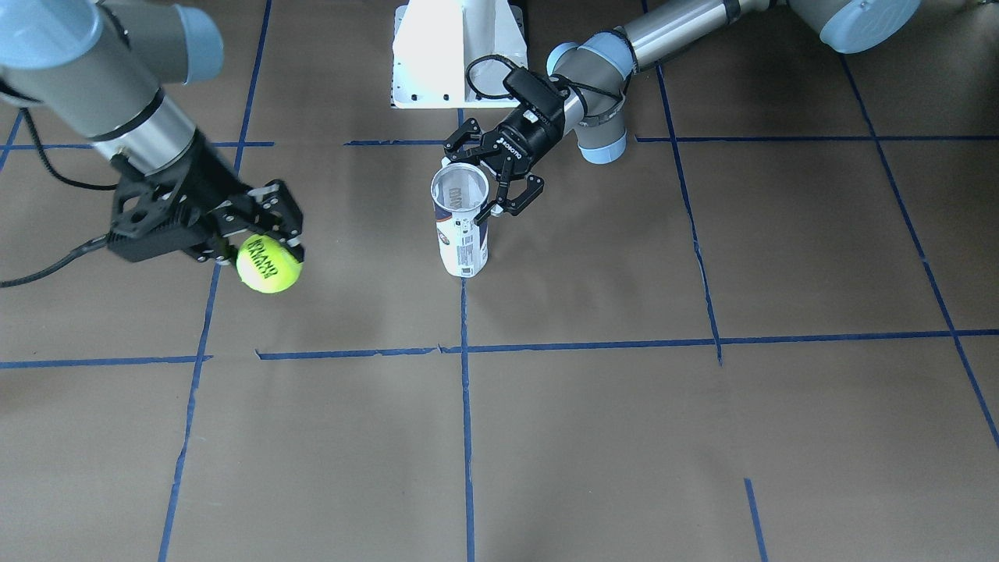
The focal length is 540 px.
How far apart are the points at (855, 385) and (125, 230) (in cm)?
97.1
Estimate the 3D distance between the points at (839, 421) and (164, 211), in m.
0.909
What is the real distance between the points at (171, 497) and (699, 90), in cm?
113.6
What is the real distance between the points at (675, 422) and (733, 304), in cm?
22.6
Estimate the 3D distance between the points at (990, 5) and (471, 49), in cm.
115.6
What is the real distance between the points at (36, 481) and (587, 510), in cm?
75.3
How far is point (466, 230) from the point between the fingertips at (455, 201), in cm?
4.2
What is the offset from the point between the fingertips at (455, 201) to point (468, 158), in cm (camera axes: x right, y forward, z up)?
1.8, 0.7, 6.1
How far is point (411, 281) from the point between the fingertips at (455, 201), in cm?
20.2
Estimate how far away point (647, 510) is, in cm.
75.1
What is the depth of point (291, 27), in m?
1.091
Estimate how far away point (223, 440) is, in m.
0.763
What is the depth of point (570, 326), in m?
0.854
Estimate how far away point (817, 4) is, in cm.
76.4
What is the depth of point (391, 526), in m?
0.729
